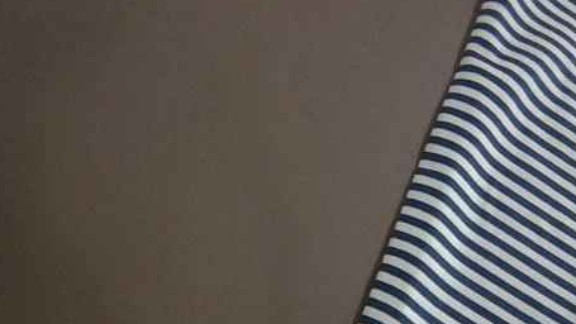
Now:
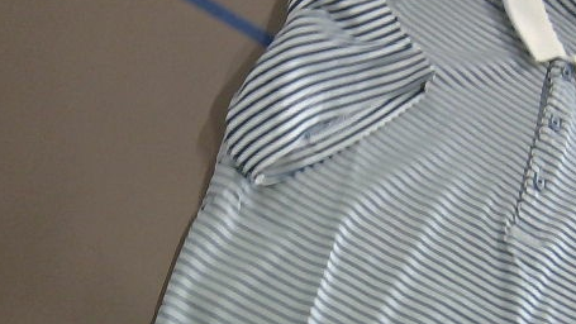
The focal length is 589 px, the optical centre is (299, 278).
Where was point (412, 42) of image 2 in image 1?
out of view
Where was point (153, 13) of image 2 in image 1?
out of view
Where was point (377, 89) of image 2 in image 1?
out of view
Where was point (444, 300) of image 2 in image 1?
out of view
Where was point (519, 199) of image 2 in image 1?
out of view
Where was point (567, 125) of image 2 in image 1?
out of view
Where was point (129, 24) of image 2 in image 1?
out of view
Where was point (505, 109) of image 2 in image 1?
out of view
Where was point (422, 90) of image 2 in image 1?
out of view
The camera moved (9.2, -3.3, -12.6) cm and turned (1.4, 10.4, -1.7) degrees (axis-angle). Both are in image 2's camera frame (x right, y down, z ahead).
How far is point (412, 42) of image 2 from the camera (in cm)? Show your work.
In image 1: out of view, so can't triangulate
Depth by eye ~ 41.8 cm
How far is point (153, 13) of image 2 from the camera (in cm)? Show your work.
In image 1: out of view, so can't triangulate
Depth by eye ~ 36.1 cm
